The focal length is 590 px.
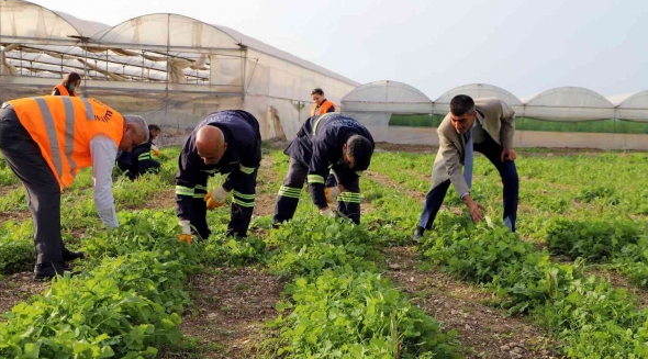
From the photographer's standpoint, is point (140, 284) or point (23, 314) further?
point (140, 284)

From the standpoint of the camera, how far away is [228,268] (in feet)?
15.2

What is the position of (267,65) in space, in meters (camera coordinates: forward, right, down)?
(17.47, -1.67, -3.38)

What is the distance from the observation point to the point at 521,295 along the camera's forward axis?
395cm

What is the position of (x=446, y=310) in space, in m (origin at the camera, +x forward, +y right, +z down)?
(3.89, 0.80, 0.86)

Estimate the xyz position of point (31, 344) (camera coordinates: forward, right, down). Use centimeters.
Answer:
(224, -111, 63)

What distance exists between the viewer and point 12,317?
262 centimetres

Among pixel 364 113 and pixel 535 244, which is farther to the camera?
pixel 364 113

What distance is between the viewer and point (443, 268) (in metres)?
4.75

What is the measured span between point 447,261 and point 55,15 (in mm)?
14700

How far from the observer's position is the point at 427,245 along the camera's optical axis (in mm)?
5277

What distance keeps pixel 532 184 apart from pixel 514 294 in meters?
6.82

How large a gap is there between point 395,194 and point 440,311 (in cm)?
476

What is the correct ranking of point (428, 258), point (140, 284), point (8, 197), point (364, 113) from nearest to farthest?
1. point (140, 284)
2. point (428, 258)
3. point (8, 197)
4. point (364, 113)

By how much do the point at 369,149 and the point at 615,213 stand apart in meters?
4.48

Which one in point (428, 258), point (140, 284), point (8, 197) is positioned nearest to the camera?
point (140, 284)

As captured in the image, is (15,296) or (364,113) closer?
(15,296)

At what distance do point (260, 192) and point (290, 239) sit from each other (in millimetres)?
3973

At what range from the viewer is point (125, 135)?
4325 millimetres

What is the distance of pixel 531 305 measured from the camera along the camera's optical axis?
3.90 metres

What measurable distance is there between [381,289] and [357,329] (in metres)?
0.41

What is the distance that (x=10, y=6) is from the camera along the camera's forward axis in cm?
1571

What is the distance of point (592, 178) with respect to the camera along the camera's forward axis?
11586mm
